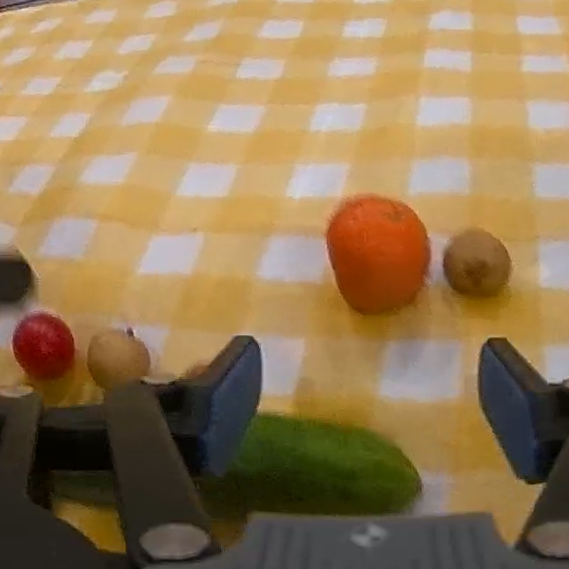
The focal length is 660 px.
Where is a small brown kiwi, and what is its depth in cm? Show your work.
Pixel: (475, 259)
Edges: (442, 262), (511, 262)
Size in the image = 511 - 442 = 69 px
Physical size ≈ 2.8 cm
Depth = focal length × physical size / size in the image = 660 × 2.8 / 69 = 26.8 cm
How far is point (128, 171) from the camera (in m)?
0.36
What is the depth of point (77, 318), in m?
0.28
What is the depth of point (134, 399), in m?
0.10
